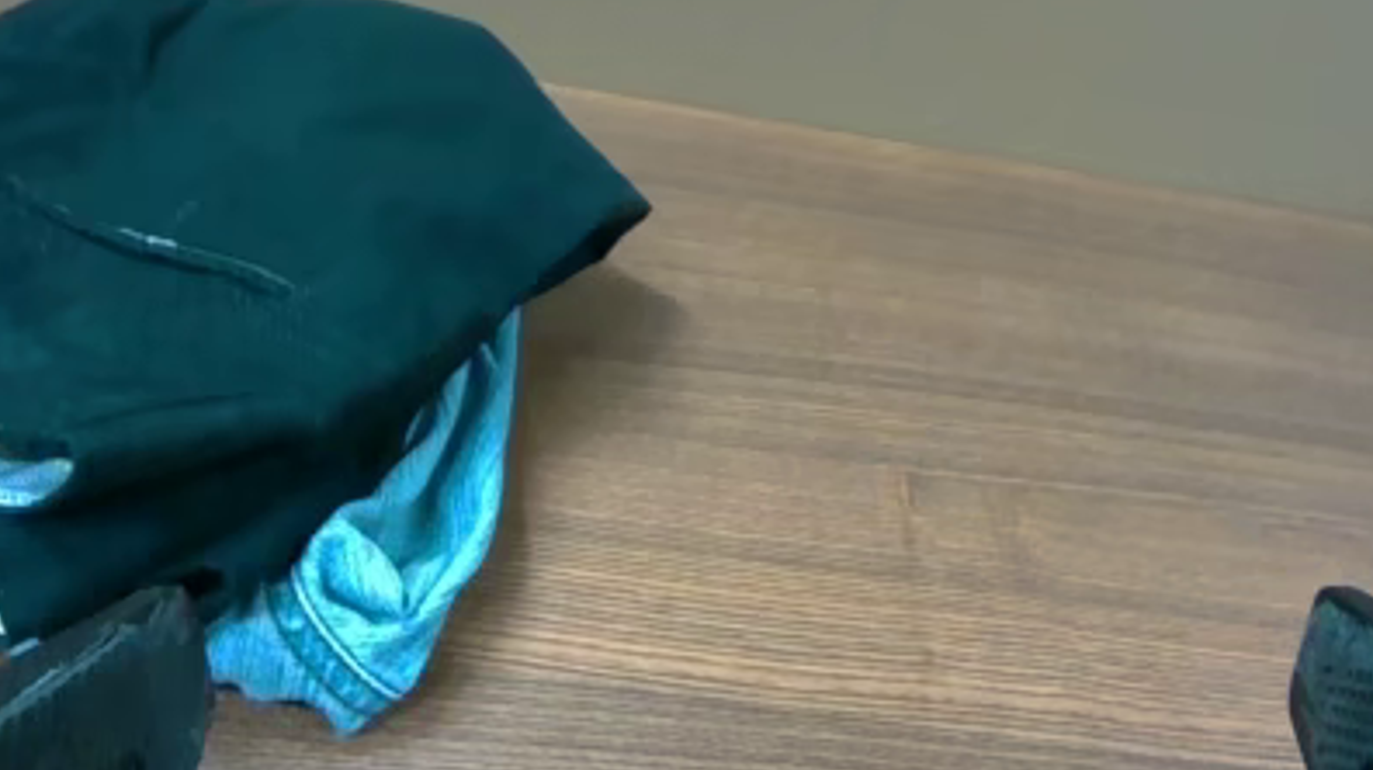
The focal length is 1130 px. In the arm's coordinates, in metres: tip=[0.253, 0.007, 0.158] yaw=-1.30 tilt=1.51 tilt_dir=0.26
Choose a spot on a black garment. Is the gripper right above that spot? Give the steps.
Black garment: pixel (136, 279)
Where the gripper would land: below the picture
Offset right in the picture ≈ -0.156 m
Offset up in the picture ≈ 0.200 m
Picture right, in the arm's axes = (cos(yaw), sin(yaw)) = (cos(-1.30), sin(-1.30)) = (0.267, -0.964)
Picture up, in the arm's axes = (-sin(yaw), cos(yaw)) = (0.964, 0.267)
Move = offset right × picture right + offset up × picture up = -0.156 × (0.267, -0.964) + 0.200 × (0.964, 0.267) = (0.151, 0.204) m
New position = tip + move = (0.253, 0.007) + (0.151, 0.204) = (0.404, 0.211) m
Distance to move = √(0.151² + 0.204²) = 0.254 m
Lined up (within 0.02 m)? 0.254 ≥ 0.02, so no
